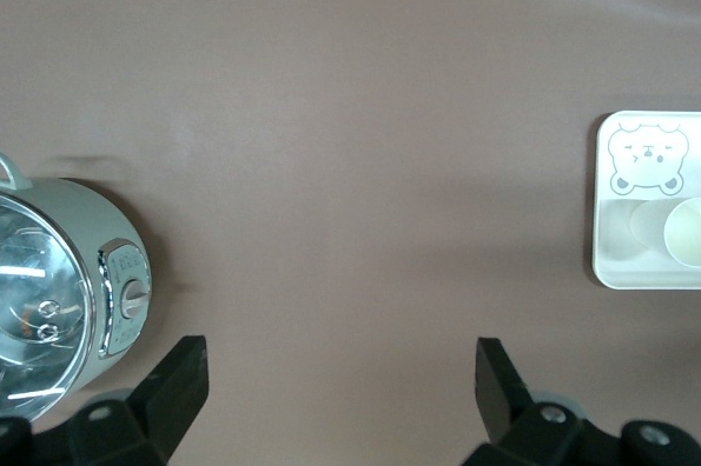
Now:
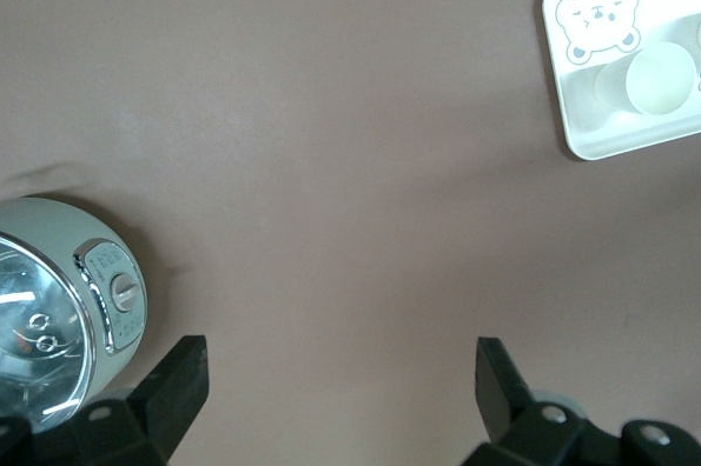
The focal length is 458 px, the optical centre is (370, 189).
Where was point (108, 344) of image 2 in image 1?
[103, 346]
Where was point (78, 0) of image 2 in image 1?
[176, 16]
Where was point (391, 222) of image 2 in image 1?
[404, 297]
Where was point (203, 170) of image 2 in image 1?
[240, 198]
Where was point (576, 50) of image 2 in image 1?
[620, 180]
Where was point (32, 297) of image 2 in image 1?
[42, 276]
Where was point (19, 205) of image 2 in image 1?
[61, 187]
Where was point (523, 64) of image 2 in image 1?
[567, 180]
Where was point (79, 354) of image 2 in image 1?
[70, 347]
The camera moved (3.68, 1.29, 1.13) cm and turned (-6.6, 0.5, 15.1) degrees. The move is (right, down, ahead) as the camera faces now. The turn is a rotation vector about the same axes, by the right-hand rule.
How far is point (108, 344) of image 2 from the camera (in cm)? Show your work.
In image 1: (103, 346)
Lens distortion: small
With the camera's turn undone = (103, 346) rotated by (6.6, -0.5, -15.1) degrees = (150, 352)
Shift in x = 150 − 108 = 42 px
Pixels from centre = 150 − 370 = -220 px
Depth = (focal length × move right − pixels from centre × move ahead) / shift = (458 × 3.68 − (-220) × 1.13) / 42 = (1685.44 − (-248.6)) / 42 = 1934.04 / 42 = 46.0 cm
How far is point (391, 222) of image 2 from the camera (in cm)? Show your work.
In image 1: (404, 297)
Lens distortion: small
With the camera's turn undone = (404, 297) rotated by (6.6, -0.5, -15.1) degrees = (419, 231)
Shift in x = 419 − 391 = 28 px
Pixels from centre = 419 − 370 = 49 px
Depth = (focal length × move right − pixels from centre × move ahead) / shift = (458 × 3.68 − 49 × 1.13) / 28 = (1685.44 − 55.37) / 28 = 1630.07 / 28 = 58.2 cm
